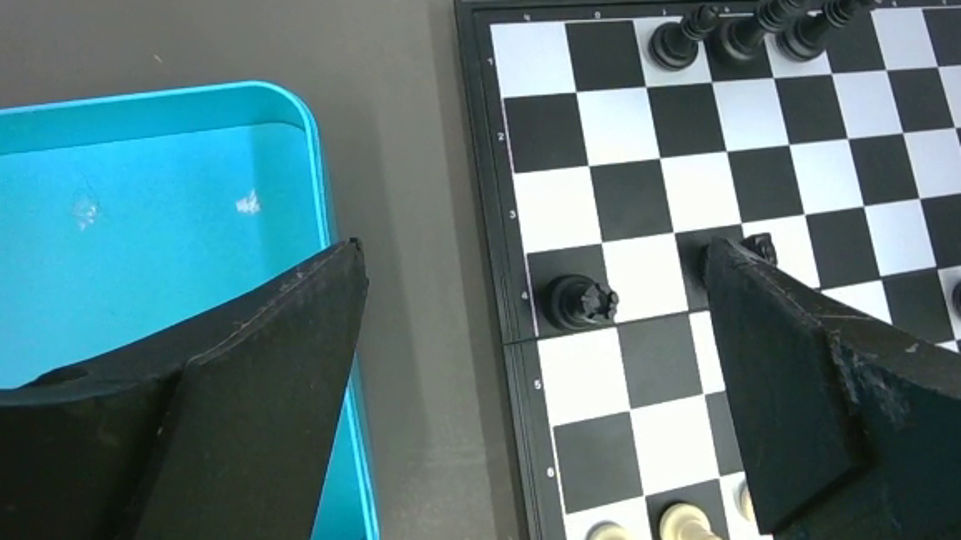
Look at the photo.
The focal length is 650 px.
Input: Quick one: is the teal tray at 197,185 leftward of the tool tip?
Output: Yes
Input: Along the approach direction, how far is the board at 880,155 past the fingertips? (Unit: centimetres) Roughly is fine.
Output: 14 cm
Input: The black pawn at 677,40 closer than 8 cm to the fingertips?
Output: No
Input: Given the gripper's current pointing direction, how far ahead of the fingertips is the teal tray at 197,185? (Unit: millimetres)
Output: 90 mm
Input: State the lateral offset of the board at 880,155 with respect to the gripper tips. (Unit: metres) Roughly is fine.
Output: Right 0.18 m
